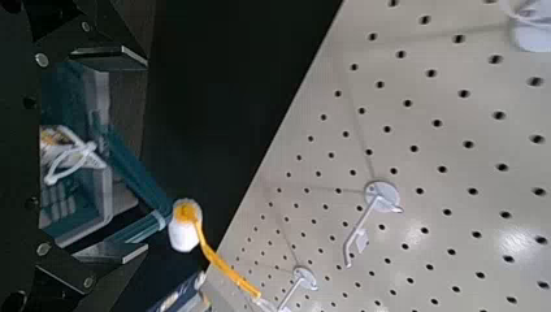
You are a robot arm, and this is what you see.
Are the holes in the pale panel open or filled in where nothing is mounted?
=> The holes are open.
What is the true 3D distance from the point seen at 72,195 to the spot at pixel 151,98 in millimeters?
=> 194
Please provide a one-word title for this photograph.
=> Pegboard
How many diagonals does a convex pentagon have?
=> A convex pentagon has five diagonals.
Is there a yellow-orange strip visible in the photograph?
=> Yes, a yellow-orange strip is visible in the lower part of the photograph.
Which is at a greater distance from the camera, the spot at pixel 103,172 or the point seen at 130,169?
=> spot at pixel 103,172
